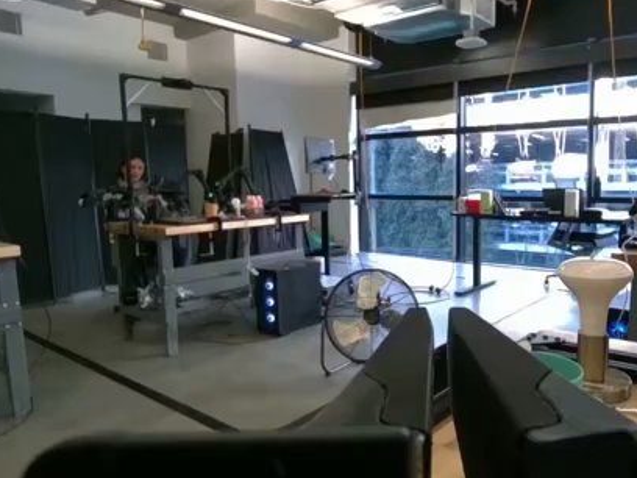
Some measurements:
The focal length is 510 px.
How far away from the viewer does the surface at (594, 167) sit?
A. 14 ft
B. 20 ft
C. 7 ft
D. 10 ft
Answer: A.
How far away from the viewer does the surface at (414, 199) sit?
A. 18 ft
B. 9 ft
Answer: A.
How far away from the viewer does the surface at (188, 102) sit?
A. 16 ft
B. 27 ft
C. 44 ft
Answer: A.
How far away from the viewer does the surface at (267, 296) sit?
A. 3 ft
B. 13 ft
C. 6 ft
Answer: B.
How far away from the viewer does the surface at (88, 261) sit?
A. 11 ft
B. 7 ft
C. 16 ft
D. 5 ft
Answer: C.
